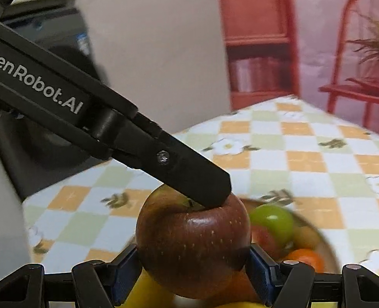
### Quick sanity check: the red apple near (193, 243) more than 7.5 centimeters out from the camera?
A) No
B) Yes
B

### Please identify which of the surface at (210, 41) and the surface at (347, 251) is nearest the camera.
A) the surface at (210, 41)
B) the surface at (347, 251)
B

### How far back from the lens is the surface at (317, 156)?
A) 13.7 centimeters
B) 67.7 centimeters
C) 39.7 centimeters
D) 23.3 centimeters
C

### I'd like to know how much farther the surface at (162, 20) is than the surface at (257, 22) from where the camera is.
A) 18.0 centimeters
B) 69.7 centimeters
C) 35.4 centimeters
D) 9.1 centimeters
C

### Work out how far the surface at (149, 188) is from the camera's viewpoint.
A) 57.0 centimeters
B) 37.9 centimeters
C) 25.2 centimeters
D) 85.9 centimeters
B

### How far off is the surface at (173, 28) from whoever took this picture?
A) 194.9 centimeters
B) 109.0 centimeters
B

